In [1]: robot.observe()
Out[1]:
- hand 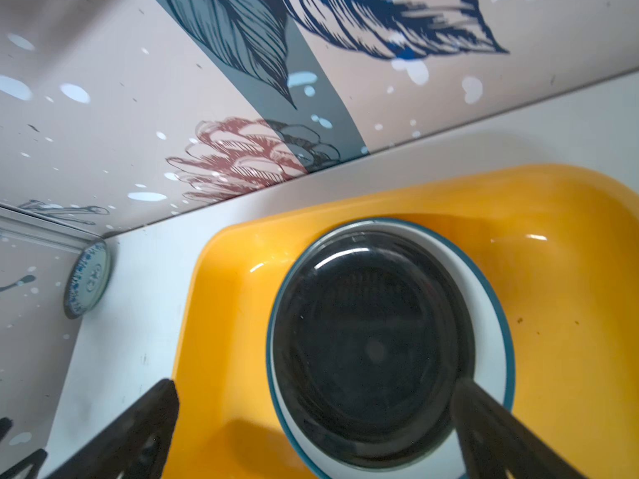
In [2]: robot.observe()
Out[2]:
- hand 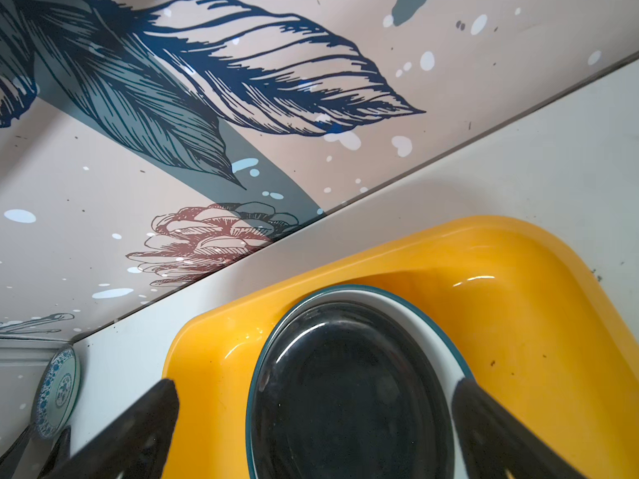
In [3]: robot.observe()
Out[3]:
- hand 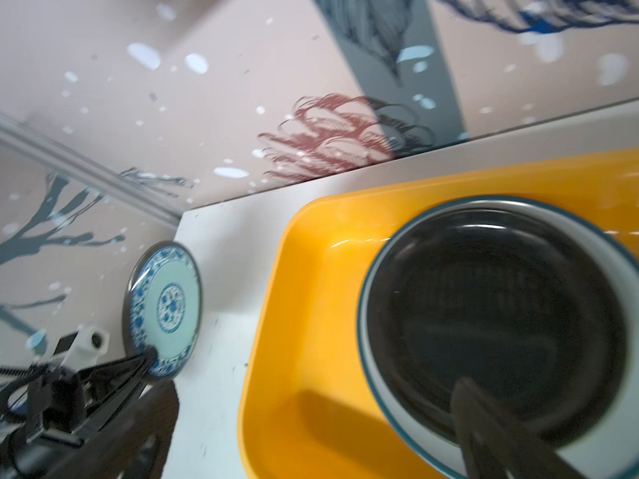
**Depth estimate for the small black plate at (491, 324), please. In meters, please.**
0.202 m

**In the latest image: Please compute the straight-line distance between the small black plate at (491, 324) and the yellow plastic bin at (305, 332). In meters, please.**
0.189 m

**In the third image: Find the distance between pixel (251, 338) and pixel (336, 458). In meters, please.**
0.174 m

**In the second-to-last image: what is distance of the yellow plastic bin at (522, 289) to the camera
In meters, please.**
0.208 m

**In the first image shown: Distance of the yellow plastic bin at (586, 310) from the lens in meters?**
0.195 m

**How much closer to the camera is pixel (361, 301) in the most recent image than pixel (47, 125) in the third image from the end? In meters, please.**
0.072 m

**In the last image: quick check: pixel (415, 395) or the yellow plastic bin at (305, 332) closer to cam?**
Pixel (415, 395)

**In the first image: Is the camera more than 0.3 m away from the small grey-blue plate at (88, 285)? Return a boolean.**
True

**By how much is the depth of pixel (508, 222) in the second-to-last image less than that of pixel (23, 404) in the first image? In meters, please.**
0.335 m

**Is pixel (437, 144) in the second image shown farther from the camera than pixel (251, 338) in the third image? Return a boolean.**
False

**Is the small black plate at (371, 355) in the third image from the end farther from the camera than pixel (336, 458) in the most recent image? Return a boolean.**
False

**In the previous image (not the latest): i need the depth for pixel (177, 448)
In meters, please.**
0.270 m

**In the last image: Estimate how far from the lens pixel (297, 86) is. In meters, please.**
0.312 m

